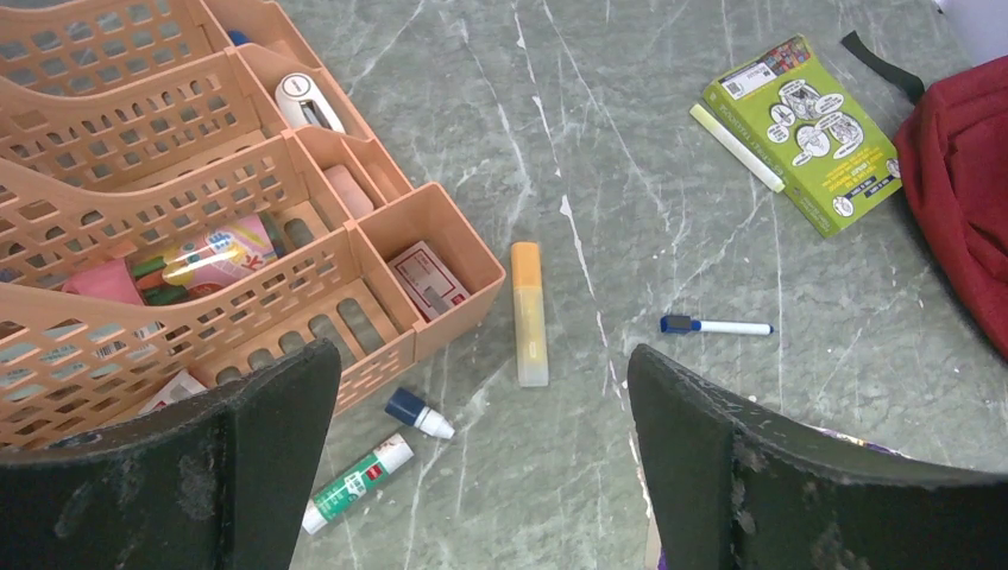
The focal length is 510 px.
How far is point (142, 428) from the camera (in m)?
0.082
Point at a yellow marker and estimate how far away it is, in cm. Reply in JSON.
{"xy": [527, 273], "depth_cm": 41.5}
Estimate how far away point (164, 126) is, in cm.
38.6
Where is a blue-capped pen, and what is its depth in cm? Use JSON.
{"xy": [676, 323], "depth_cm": 43.1}
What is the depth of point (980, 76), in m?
0.571
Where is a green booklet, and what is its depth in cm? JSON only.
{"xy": [786, 107], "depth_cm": 52.7}
